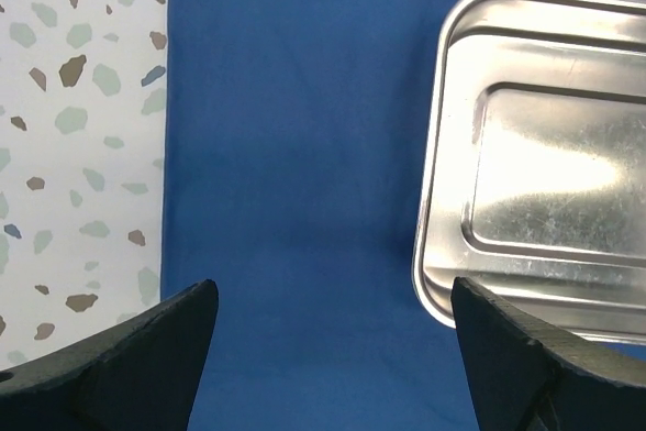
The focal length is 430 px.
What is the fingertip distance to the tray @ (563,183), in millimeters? 159 mm, roughly.
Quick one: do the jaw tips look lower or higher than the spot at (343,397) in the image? In the image, the jaw tips appear higher than the spot at (343,397).
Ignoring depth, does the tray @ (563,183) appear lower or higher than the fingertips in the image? In the image, the tray @ (563,183) appears higher than the fingertips.
